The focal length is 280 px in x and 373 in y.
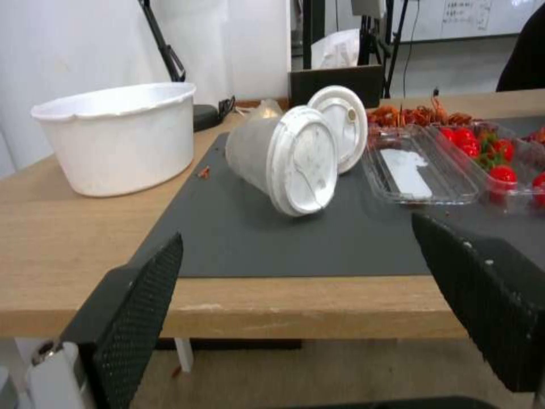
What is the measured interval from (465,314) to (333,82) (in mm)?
647

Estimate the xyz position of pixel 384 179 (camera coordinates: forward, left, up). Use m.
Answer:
(0.338, -0.139, 0.025)

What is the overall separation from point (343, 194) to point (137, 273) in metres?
0.29

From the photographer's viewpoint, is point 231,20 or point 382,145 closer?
point 382,145

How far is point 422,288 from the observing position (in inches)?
8.36

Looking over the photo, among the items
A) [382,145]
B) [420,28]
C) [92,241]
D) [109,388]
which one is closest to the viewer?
[109,388]

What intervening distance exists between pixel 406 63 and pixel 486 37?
62.7 cm

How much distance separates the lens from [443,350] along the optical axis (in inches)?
43.08

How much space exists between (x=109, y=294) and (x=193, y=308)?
14.8 centimetres

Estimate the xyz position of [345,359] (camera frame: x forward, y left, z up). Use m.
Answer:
(1.089, -0.293, -0.455)

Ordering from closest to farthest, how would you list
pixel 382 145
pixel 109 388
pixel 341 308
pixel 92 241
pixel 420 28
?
1. pixel 109 388
2. pixel 341 308
3. pixel 92 241
4. pixel 382 145
5. pixel 420 28

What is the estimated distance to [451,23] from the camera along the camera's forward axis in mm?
2306

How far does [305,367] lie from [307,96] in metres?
0.78

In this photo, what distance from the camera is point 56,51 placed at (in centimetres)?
77.8

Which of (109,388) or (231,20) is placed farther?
(231,20)

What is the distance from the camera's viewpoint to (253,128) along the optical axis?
31.3 centimetres

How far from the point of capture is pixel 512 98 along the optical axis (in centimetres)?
68.6

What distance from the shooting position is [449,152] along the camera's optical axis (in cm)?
35.3

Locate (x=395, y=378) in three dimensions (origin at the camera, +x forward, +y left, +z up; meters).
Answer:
(1.020, -0.461, -0.479)

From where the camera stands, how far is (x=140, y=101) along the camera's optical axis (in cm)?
52.3

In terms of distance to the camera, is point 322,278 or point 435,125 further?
point 435,125

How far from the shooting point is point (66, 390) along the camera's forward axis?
0.203ft

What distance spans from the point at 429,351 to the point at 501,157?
962 millimetres
